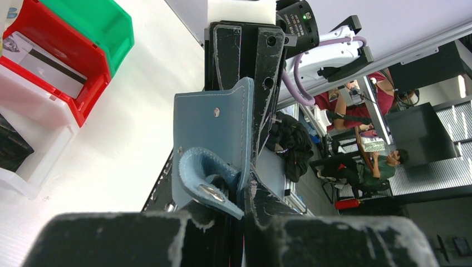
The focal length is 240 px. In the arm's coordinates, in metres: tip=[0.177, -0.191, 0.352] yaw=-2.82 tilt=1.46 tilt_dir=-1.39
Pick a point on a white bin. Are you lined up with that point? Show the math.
White bin: at (37, 112)
Where the gripper would land, going straight down: (50, 224)
Error right in the picture ≈ -0.073 m
Error up in the picture ≈ 0.140 m
Picture right, in the arm's axes = (cos(yaw), sin(yaw)) = (cos(-2.82), sin(-2.82)) = (-0.949, -0.316)
Picture up, in the arm's axes = (-sin(yaw), cos(yaw)) = (0.316, -0.949)
Move = error right × picture right + error up × picture up = -0.073 × (-0.949, -0.316) + 0.140 × (0.316, -0.949) = (0.114, -0.110) m
New position = tip + move = (0.177, -0.191) + (0.114, -0.110) = (0.291, -0.301) m
Distance to move = √(0.114² + (-0.110)²) = 0.158 m
Lined up (within 0.02 m)? 0.158 ≥ 0.02, so no
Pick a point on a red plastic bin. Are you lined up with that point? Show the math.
Red plastic bin: at (38, 24)
Where the gripper would land, going straight down: (50, 224)
Error right in the picture ≈ -0.120 m
Error up in the picture ≈ 0.273 m
Picture right, in the arm's axes = (cos(yaw), sin(yaw)) = (cos(-2.82), sin(-2.82)) = (-0.949, -0.316)
Picture up, in the arm's axes = (-sin(yaw), cos(yaw)) = (0.316, -0.949)
Move = error right × picture right + error up × picture up = -0.120 × (-0.949, -0.316) + 0.273 × (0.316, -0.949) = (0.200, -0.221) m
New position = tip + move = (0.177, -0.191) + (0.200, -0.221) = (0.377, -0.412) m
Distance to move = √(0.200² + (-0.221)²) = 0.298 m
Lined up (within 0.02 m)? 0.298 ≥ 0.02, so no
